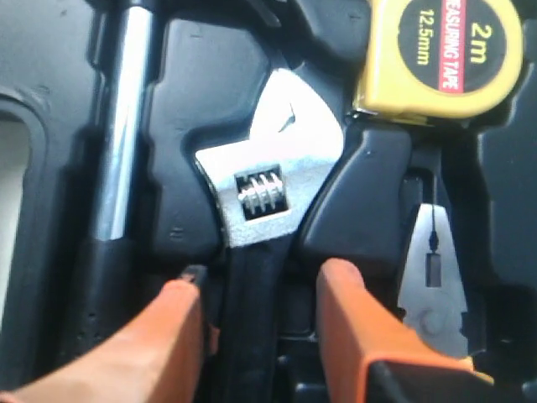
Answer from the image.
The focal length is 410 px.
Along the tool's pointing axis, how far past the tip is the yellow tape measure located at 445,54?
About 2.1 inches

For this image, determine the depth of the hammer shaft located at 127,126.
About 5.4 inches

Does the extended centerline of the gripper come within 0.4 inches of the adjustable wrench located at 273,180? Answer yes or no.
No

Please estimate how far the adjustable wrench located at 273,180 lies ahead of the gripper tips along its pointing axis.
About 1.2 inches

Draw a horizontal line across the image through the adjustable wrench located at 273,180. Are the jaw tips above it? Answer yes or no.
No

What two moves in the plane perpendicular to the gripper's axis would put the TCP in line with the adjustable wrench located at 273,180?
0.1 inches right, 1.0 inches up

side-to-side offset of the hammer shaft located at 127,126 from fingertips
1.8 inches left

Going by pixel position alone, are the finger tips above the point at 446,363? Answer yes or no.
Yes

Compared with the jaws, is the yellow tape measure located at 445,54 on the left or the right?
Right

